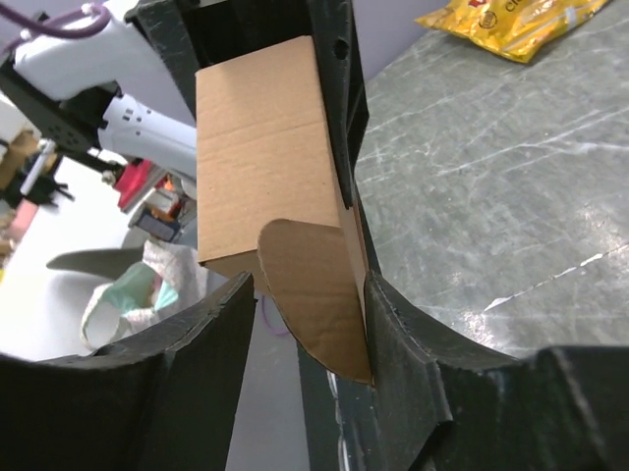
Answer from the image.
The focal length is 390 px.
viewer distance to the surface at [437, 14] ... 23 inches
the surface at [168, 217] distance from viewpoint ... 39 inches
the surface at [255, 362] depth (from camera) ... 23 inches
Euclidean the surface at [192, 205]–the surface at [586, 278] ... 36 inches
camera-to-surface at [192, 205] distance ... 41 inches
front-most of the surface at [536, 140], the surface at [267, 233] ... The surface at [267, 233]
